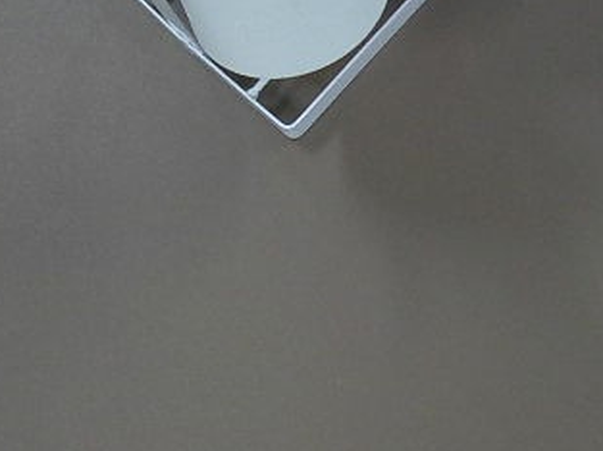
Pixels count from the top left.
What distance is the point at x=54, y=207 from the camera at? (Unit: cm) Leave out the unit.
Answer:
42.8
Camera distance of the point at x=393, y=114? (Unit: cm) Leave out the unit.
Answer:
40.6
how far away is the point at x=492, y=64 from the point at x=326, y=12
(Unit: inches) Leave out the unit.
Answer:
4.6
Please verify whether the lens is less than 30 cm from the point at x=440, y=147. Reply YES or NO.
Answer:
NO
